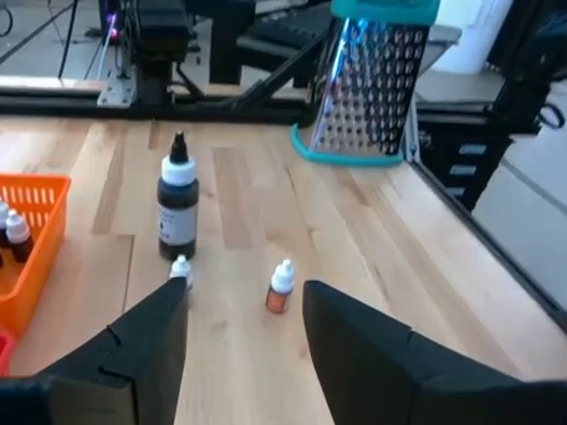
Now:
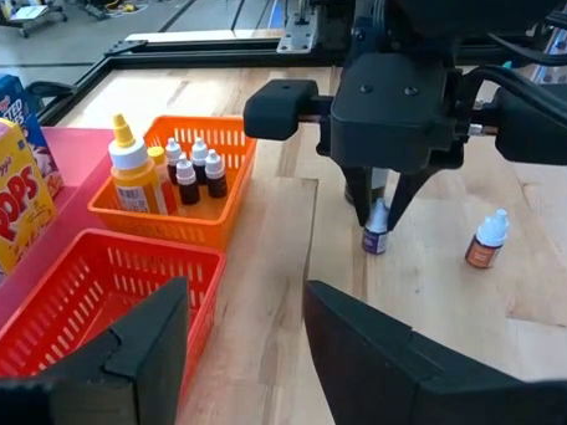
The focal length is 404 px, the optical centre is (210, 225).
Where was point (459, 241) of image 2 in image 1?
[261, 289]
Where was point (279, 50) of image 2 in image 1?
[99, 102]
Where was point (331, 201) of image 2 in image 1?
[146, 258]
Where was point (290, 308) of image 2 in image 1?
hidden
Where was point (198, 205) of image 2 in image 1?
[0, 273]
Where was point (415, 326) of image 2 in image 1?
[224, 380]
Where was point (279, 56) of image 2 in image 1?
[98, 109]
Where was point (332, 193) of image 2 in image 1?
[148, 249]
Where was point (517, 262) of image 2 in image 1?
hidden
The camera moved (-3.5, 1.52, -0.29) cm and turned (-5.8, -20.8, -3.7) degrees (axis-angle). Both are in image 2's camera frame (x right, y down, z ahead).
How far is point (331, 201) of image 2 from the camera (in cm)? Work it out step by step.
Match in image 1: (146, 258)
Lens distortion: small
Corrected for the turn = (146, 258) rotated by (5.8, 20.8, 3.7) degrees = (294, 217)
Parallax in x = 294 - 331 = -37 px
Pixels from centre = 294 - 210 = 84 px
Depth = (focal length * move right - pixels from centre * move ahead) / parallax = (404 * (-3.5) - 84 * (-0.29)) / (-37) = (-1414 - (-24.36)) / (-37) = -1389.64 / (-37) = 37.6 cm
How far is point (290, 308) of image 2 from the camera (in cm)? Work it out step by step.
Match in image 1: hidden, so can't triangulate
Depth by eye ~ 29.4 cm
